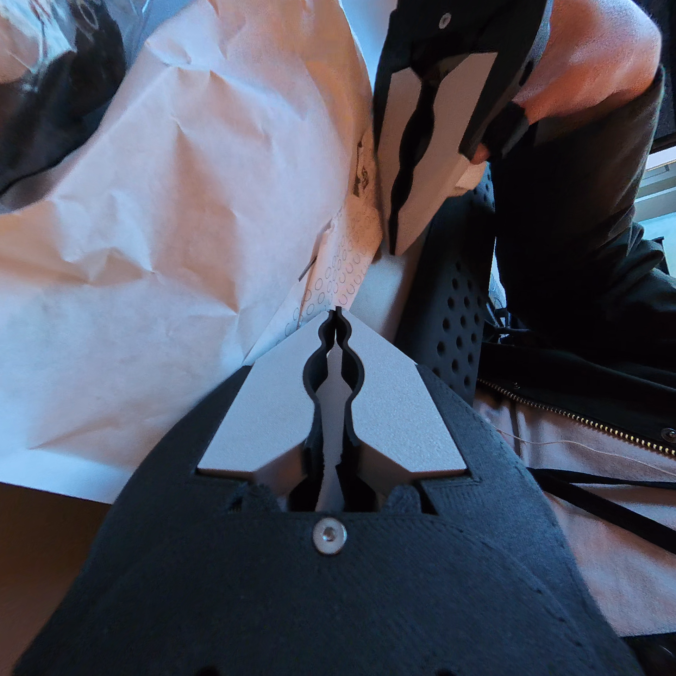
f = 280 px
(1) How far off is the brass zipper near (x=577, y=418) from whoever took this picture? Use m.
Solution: 0.279 m
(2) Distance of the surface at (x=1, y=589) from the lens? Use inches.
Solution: 2.7 in
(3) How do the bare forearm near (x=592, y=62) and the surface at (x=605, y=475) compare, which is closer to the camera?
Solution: the bare forearm near (x=592, y=62)
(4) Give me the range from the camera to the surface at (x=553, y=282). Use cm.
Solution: 32.4 cm
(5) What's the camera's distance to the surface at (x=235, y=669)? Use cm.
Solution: 3.7 cm
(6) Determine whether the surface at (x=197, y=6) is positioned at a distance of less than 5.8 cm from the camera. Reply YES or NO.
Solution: NO
